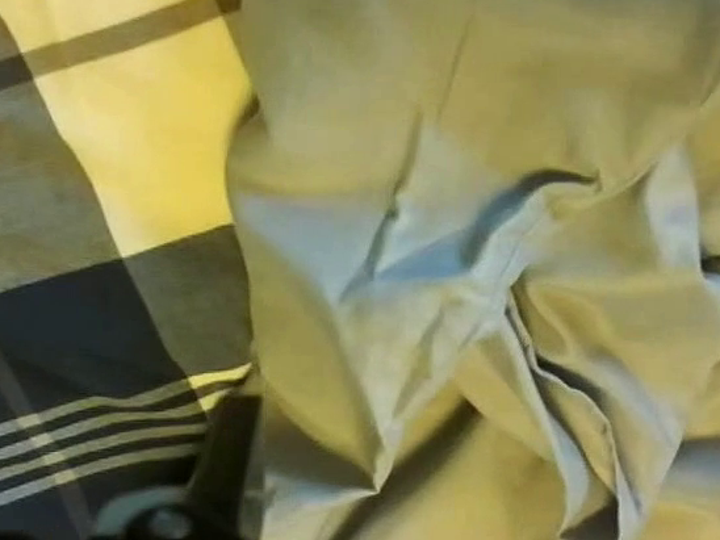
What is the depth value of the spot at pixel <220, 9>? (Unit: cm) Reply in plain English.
The spot at pixel <220, 9> has a depth from the camera of 33.2 cm.

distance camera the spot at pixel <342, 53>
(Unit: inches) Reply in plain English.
The spot at pixel <342, 53> sits 11.5 in from the camera.

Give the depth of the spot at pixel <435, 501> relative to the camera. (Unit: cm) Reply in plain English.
The distance from the camera to the spot at pixel <435, 501> is 39.1 cm.

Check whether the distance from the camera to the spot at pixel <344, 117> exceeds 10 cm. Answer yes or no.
Yes.

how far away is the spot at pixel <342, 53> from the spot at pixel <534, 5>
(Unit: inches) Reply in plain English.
Measured in 3D, the distance from the spot at pixel <534, 5> to the spot at pixel <342, 53> is 2.3 in.

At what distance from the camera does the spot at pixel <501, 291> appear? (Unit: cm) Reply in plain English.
Along the camera's viewing axis, the spot at pixel <501, 291> is 30.2 cm out.

